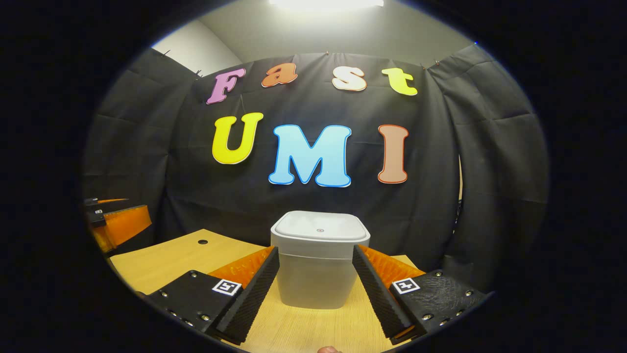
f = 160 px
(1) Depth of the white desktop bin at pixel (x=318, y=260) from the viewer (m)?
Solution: Around 0.250 metres.
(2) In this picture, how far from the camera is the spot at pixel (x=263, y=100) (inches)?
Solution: Around 26.9 inches.
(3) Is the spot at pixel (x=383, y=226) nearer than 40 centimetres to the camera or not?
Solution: No.
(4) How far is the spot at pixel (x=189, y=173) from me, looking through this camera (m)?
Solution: Around 0.699 metres.
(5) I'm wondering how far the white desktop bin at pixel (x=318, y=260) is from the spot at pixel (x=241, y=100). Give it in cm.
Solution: Around 90.9 centimetres.
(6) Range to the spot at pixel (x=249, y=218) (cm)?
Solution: Around 69.0 centimetres.
